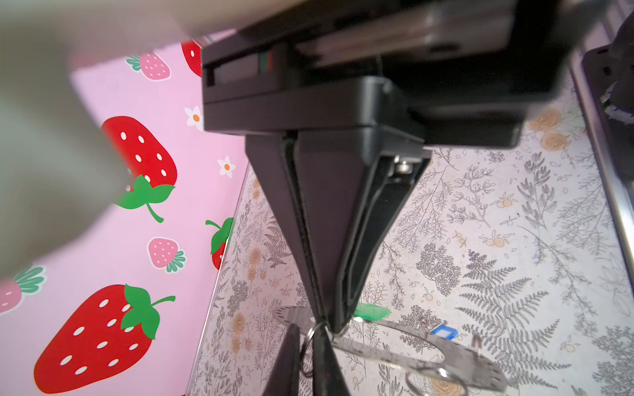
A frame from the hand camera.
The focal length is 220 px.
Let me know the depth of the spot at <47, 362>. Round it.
38 cm
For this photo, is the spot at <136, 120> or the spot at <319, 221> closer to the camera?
the spot at <319, 221>
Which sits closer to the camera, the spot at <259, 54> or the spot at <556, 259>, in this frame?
the spot at <259, 54>
